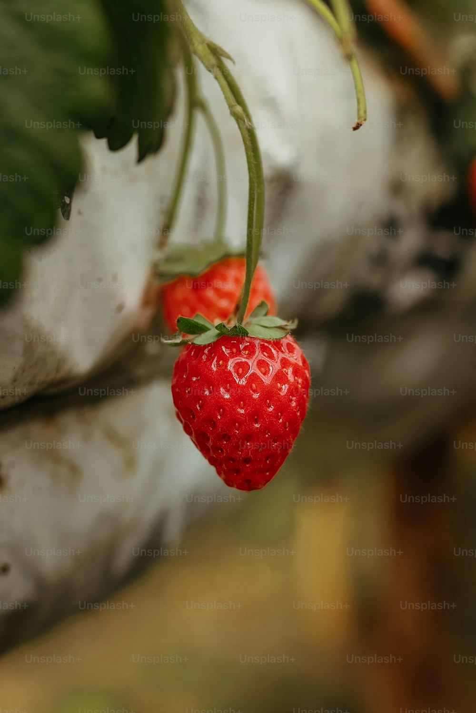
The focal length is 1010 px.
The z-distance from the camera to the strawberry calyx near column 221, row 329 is 24.3 centimeters.
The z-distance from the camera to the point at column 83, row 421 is 35.5 centimeters.
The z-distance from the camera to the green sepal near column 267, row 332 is 24.6 centimeters.
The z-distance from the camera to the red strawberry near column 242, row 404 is 23.9 centimeters.
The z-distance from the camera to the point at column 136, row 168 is 31.0 centimeters.
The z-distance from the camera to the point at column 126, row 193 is 31.0 centimeters.
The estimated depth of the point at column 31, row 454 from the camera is 33.0 centimeters.
